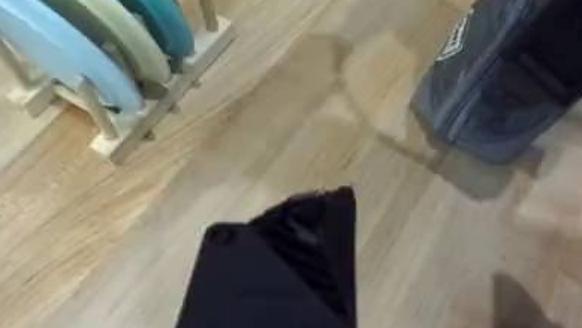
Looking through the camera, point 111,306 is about 12.3 inches away.
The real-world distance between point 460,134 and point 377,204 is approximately 2.6 inches.
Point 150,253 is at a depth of 12.8 inches.
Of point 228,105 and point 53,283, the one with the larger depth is point 228,105.
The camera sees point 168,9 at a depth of 12.1 inches.
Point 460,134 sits 12.8 inches from the camera.
